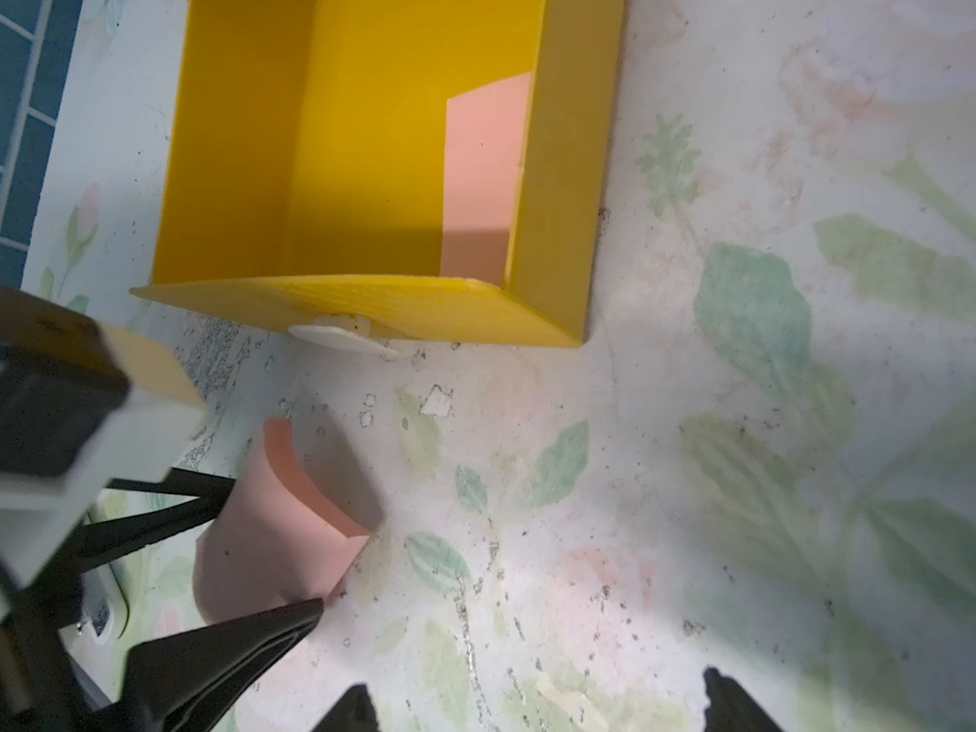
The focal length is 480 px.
- how far sideways is the yellow plastic drawer at column 324, row 68 from the tool tip
Give it in metres. Reply in plain English.
- Maybe 0.112 metres left.
- Hand frame: the yellow plastic drawer at column 324, row 68's up/down offset from the tool axis? Give it in metres. Reply in plain English.
- A correction of 0.132 metres up.
